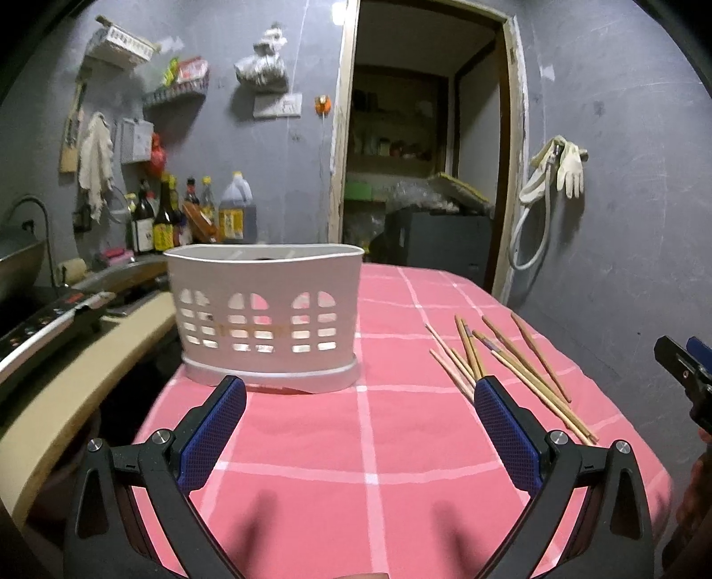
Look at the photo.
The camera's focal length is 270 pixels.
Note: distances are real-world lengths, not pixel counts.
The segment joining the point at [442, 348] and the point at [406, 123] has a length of 219.2 cm.
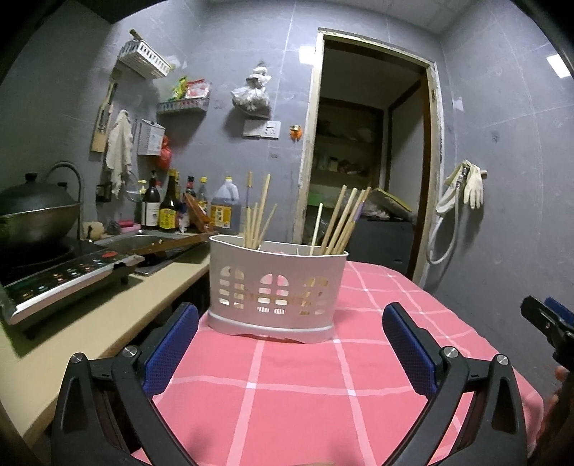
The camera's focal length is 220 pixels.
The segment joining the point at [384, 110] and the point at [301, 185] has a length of 184.0 cm.
